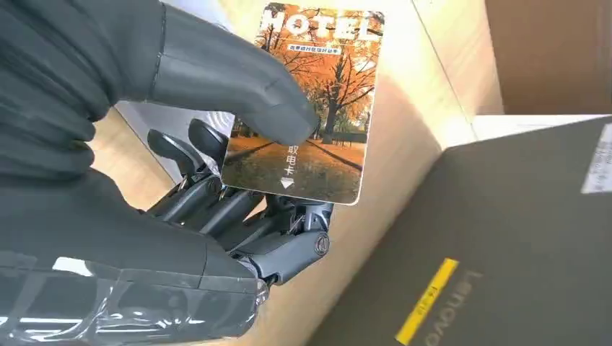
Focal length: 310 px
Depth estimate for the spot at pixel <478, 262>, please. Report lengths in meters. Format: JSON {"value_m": 0.220}
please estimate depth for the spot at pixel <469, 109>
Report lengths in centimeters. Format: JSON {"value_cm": 38.0}
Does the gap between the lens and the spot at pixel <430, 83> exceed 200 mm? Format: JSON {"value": true}
